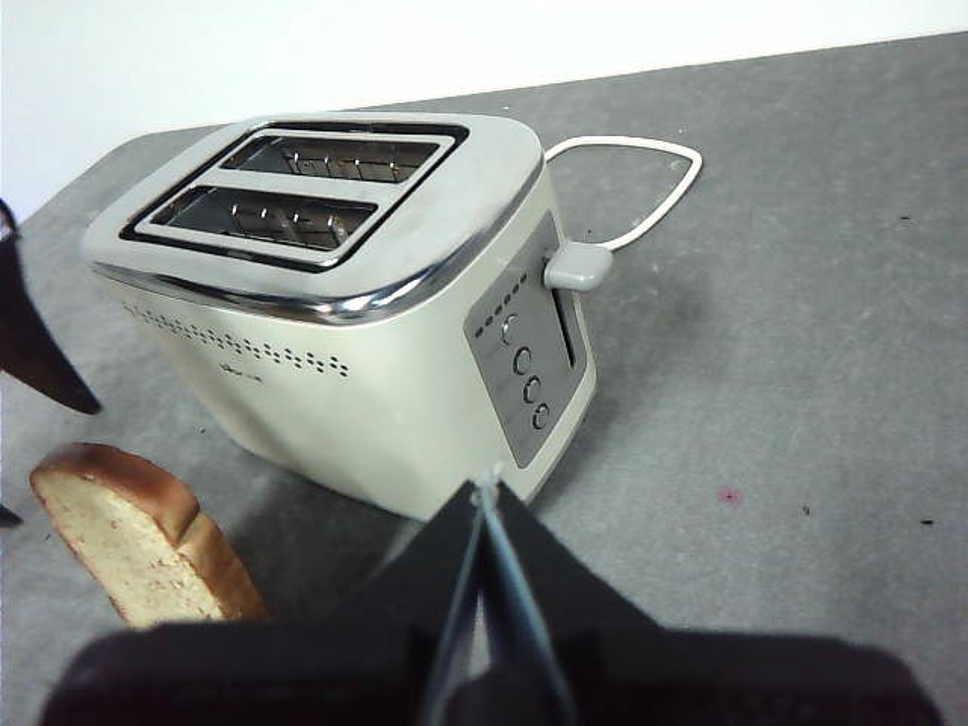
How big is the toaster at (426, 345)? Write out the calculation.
Physical span ~ 27.8 cm
Edge pixels: (251, 122), (537, 487)
Span in pixels = sqrt((537 - 251)**2 + (487 - 122)**2) = 464 px
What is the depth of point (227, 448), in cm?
48.9
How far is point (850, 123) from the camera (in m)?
0.568
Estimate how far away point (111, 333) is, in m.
0.644
